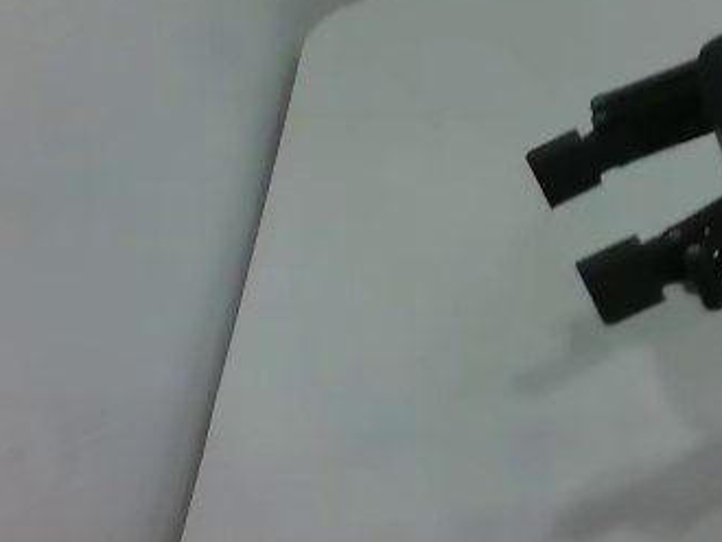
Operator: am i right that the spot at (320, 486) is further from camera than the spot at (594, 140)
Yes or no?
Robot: Yes.
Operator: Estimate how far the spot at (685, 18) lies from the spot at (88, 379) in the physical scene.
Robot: 12.1 inches.
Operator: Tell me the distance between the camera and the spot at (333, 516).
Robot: 18.9 inches.
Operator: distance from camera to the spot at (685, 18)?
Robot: 23.6 inches.
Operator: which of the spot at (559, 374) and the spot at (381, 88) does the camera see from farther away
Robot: The spot at (381, 88).
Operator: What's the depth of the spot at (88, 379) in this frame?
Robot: 19.9 inches.
